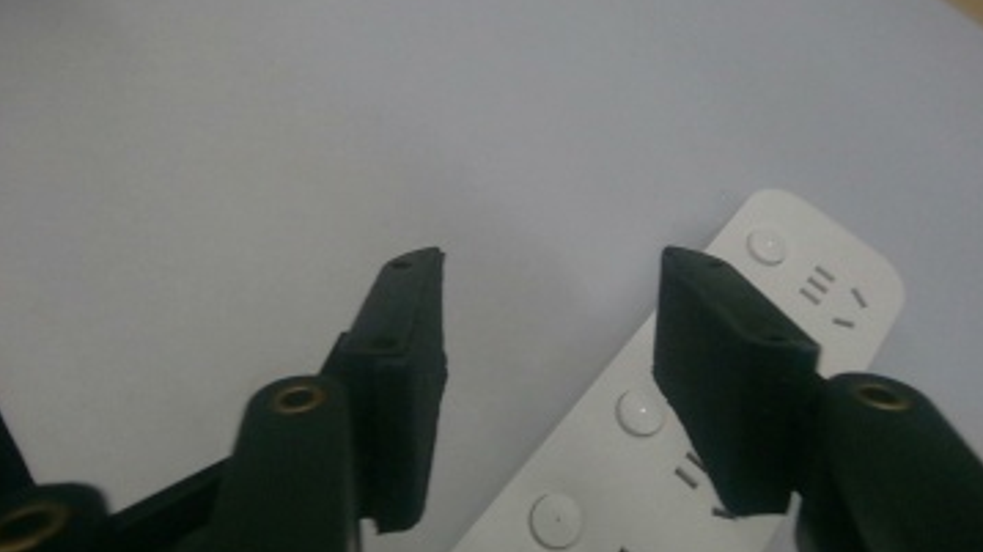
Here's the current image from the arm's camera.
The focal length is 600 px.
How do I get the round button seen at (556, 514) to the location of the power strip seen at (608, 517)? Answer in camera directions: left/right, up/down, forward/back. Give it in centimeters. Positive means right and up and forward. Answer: [+1.5, -0.2, +0.3]
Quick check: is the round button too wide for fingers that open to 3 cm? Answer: no
